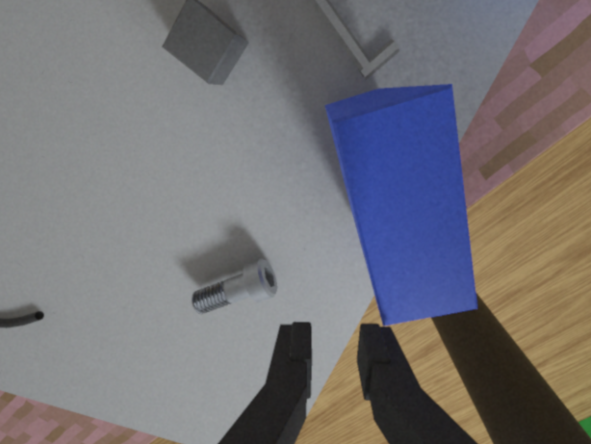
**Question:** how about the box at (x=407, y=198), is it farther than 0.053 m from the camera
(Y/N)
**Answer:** Y

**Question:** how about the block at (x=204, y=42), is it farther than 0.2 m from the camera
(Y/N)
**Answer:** N

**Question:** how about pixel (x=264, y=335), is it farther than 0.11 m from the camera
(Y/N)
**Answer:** Y

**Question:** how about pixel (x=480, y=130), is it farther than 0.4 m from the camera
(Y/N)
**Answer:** N

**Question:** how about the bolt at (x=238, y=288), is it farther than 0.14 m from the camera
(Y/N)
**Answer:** Y

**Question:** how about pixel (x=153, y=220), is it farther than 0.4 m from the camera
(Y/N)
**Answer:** N

